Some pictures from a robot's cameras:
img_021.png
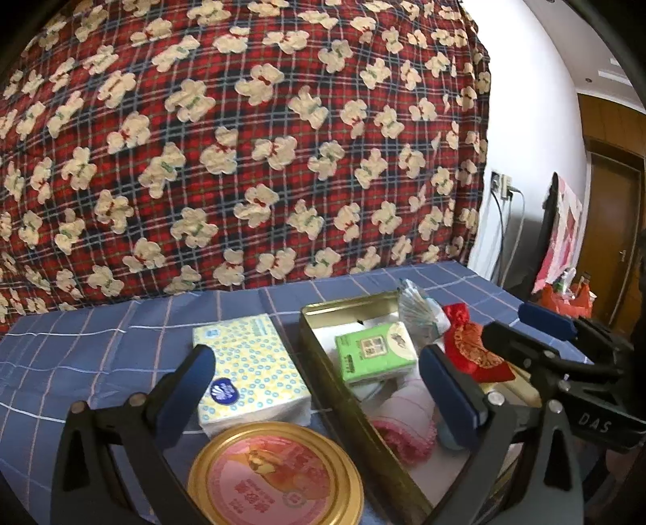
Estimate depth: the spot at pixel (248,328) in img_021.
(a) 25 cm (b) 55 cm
a
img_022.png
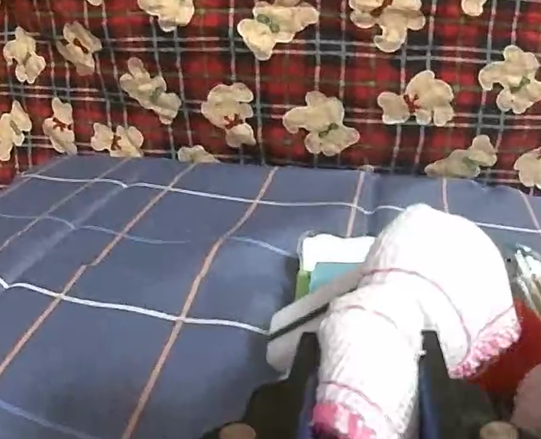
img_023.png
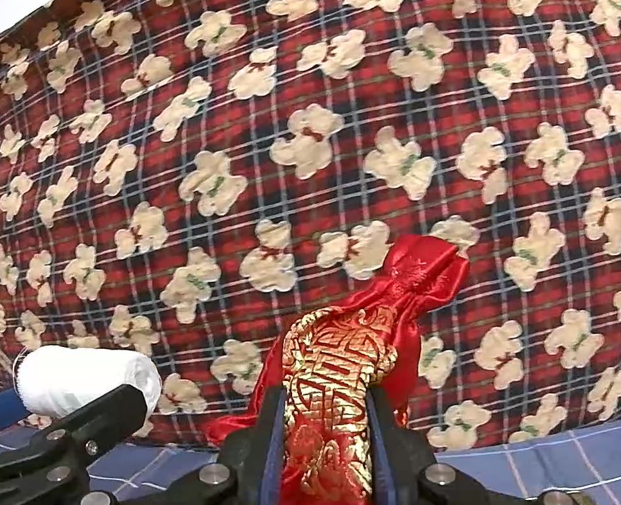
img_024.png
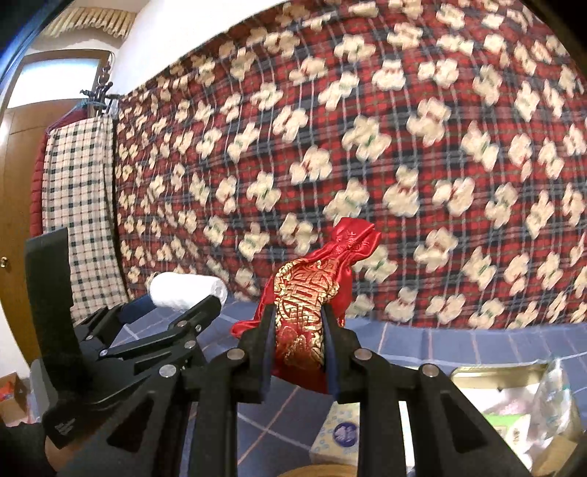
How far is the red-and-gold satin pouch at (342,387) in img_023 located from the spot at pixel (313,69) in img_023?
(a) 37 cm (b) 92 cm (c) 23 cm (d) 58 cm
a
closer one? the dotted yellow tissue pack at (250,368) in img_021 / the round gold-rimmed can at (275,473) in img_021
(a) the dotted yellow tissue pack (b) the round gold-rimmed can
b
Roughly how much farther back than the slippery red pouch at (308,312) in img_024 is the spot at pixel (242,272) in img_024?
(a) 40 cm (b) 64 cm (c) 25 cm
a
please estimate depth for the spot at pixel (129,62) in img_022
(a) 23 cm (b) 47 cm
b
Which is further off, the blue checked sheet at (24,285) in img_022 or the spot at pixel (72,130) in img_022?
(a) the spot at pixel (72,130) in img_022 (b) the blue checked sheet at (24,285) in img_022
a
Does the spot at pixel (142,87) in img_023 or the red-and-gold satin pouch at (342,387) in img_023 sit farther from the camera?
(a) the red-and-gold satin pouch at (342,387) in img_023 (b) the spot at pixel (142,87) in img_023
b
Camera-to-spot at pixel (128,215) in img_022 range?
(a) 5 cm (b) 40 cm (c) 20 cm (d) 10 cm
b
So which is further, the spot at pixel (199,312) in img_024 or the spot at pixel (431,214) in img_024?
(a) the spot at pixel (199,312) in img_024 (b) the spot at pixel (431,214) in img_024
b
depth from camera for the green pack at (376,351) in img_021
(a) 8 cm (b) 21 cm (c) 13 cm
b
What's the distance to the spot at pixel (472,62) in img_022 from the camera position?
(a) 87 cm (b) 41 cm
b
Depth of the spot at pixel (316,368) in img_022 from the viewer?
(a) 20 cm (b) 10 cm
b
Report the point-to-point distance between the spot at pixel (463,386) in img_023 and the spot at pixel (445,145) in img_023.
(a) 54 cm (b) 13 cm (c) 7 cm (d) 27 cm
d
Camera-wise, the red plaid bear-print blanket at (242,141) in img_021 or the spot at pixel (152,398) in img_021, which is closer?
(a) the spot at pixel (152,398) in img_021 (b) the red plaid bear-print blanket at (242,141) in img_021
a
